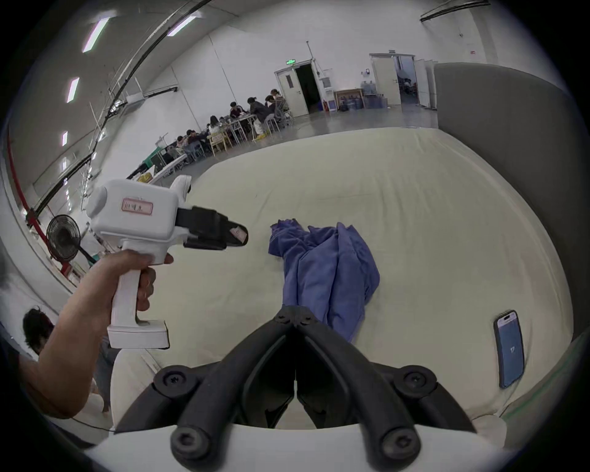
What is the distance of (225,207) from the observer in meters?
0.727

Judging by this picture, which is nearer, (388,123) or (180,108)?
(388,123)

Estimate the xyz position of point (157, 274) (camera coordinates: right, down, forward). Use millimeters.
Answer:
(-550, 153, 549)

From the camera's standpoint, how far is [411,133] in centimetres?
82.1

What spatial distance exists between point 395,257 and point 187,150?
7204mm

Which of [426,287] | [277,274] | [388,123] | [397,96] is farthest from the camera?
[397,96]

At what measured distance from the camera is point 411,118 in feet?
10.020

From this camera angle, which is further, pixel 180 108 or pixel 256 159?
pixel 180 108

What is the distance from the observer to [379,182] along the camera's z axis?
21.29 inches

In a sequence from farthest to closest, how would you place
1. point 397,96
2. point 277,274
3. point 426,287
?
1. point 397,96
2. point 277,274
3. point 426,287

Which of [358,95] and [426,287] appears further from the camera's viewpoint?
[358,95]

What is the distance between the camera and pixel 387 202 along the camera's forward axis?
0.460 meters

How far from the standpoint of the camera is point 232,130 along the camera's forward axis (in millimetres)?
4802

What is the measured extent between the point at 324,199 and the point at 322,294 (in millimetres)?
348

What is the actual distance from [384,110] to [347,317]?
6.190 m

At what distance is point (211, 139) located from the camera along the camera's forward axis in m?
4.617

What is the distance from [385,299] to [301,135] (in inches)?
157.32

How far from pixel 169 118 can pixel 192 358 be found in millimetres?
11258

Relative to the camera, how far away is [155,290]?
0.484 m

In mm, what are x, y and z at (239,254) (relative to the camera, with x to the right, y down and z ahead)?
(-160, 52, 484)

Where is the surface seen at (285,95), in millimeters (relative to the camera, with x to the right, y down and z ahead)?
(-374, -5647, 5539)

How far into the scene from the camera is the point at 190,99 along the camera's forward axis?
574.6 centimetres

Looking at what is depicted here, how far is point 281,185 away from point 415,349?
2.245 ft
